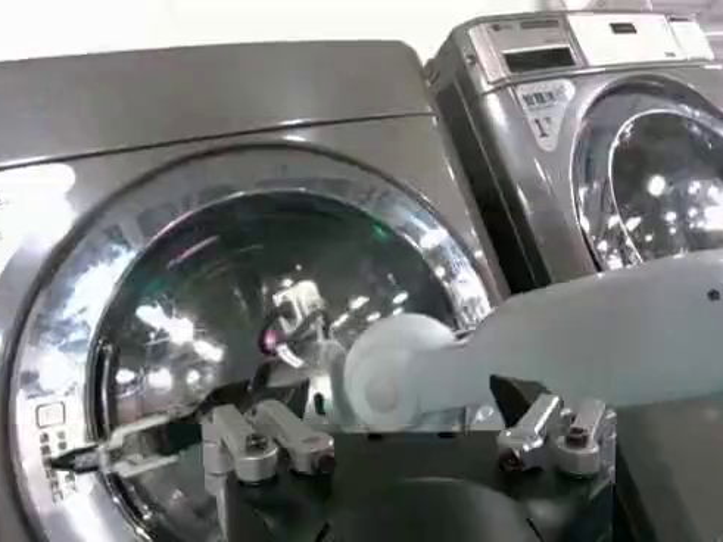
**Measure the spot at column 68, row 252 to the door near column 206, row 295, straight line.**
Approx. 5.8 in

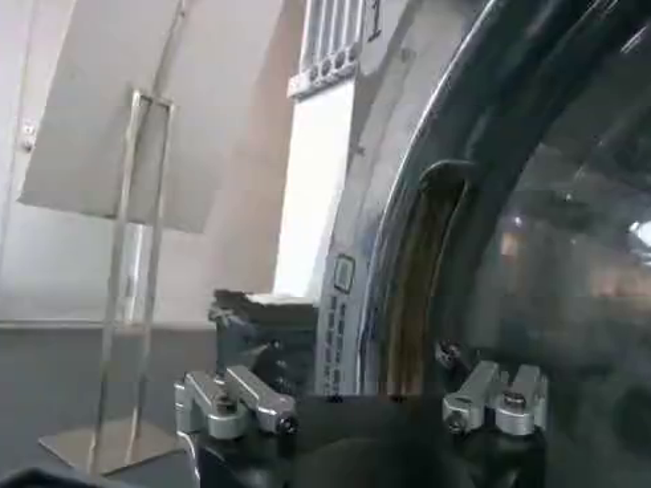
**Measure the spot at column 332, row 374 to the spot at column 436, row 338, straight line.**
Approx. 2.5 in

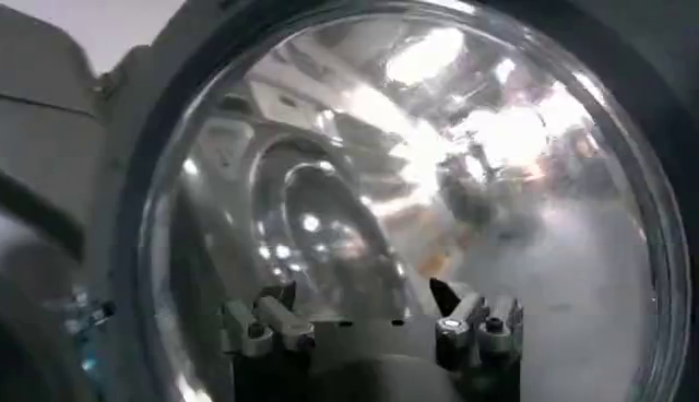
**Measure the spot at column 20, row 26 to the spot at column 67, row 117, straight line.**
Approx. 5.1 in

